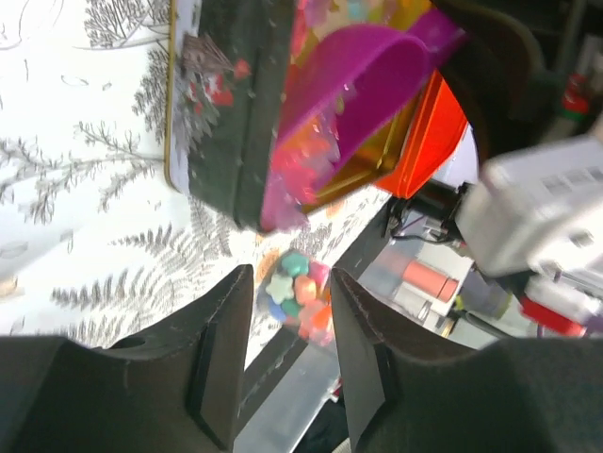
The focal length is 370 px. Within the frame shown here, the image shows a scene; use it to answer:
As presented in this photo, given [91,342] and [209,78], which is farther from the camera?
[91,342]

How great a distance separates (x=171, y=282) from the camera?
0.679 feet

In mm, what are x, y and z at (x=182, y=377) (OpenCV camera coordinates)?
(-18, 23, 58)

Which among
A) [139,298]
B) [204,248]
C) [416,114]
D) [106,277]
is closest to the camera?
[106,277]

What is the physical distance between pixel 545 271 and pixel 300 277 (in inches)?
7.60

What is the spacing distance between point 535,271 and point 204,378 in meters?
0.115

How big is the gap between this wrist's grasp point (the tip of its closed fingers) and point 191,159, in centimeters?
6.3

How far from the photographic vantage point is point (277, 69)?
12.0 centimetres

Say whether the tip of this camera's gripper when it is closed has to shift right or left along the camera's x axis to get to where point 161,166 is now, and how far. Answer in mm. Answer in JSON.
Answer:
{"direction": "left", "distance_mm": 58}

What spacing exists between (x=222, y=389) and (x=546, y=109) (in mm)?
151

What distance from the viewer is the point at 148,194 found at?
0.548ft

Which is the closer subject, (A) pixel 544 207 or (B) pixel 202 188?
(A) pixel 544 207

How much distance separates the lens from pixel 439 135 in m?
0.454

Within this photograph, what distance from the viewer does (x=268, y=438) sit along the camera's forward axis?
1.832 ft

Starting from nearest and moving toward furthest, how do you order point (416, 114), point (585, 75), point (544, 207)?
point (544, 207) < point (585, 75) < point (416, 114)

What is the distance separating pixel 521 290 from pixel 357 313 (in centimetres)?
7.8

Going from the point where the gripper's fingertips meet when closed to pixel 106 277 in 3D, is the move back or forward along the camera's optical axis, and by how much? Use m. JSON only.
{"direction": "forward", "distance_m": 0.018}

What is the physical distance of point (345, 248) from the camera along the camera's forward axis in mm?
451

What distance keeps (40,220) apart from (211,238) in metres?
0.099

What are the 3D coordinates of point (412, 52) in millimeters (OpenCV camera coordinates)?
(56, -84, 175)

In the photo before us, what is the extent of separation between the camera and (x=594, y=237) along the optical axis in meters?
0.111

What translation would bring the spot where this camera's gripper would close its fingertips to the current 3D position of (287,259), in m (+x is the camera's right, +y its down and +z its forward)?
(-0.004, 0.006, 0.160)

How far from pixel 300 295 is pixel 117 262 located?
15.4 cm

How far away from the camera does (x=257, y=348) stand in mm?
358

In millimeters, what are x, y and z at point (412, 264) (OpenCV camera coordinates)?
(324, 95, 1013)

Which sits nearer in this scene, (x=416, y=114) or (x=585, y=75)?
(x=585, y=75)

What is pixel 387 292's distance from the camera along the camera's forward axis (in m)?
0.889
